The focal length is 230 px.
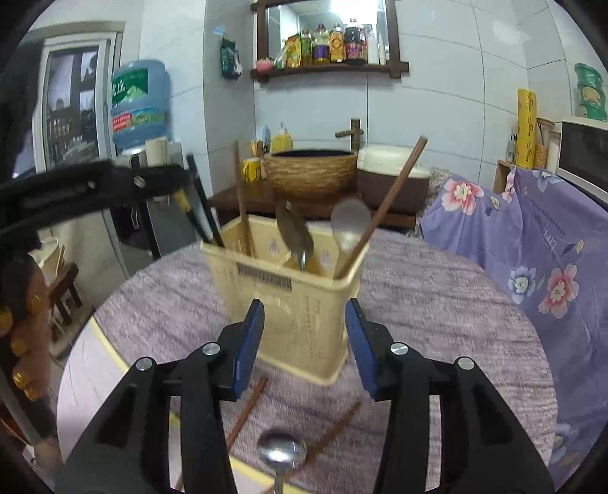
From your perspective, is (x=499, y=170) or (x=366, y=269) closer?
(x=366, y=269)

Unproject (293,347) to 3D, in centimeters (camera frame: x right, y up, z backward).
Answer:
(-1.1, -10.1, -21.5)

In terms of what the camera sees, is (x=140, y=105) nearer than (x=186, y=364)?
No

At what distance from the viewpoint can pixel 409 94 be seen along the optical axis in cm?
83.1

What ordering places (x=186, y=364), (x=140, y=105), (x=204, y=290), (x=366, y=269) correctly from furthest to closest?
(x=140, y=105), (x=366, y=269), (x=204, y=290), (x=186, y=364)

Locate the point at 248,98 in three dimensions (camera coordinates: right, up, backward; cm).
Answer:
(-29.1, 75.5, -101.3)

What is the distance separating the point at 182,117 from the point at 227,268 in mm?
949

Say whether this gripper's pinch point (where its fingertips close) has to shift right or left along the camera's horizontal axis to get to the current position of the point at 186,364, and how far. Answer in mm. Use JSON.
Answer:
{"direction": "left", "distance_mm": 44}

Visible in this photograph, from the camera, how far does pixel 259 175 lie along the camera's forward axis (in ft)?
3.61

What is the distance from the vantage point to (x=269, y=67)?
2.868 feet

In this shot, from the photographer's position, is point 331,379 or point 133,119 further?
point 133,119

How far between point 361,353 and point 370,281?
0.31 metres

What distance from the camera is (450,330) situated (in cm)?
27.2

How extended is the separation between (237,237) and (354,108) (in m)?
1.00

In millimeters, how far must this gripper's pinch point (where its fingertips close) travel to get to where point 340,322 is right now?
60

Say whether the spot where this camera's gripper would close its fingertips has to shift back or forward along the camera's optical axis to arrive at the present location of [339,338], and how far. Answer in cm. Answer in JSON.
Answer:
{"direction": "forward", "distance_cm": 6.4}

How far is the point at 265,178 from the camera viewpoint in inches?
44.09

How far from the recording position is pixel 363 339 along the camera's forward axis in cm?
9.0

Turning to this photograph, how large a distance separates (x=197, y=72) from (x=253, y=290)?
0.97 m

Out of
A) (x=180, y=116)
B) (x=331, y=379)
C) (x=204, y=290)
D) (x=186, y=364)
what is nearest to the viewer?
(x=186, y=364)

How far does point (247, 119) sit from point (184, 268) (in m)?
0.93

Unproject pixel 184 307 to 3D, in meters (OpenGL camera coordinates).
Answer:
(-0.199, -0.102, -0.340)

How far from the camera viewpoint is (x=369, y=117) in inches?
37.45

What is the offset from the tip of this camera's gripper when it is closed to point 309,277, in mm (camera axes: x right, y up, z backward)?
(2, 15, -27)

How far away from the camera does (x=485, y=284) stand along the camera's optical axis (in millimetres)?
335

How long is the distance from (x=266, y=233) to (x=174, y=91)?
984 millimetres

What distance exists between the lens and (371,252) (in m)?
0.47
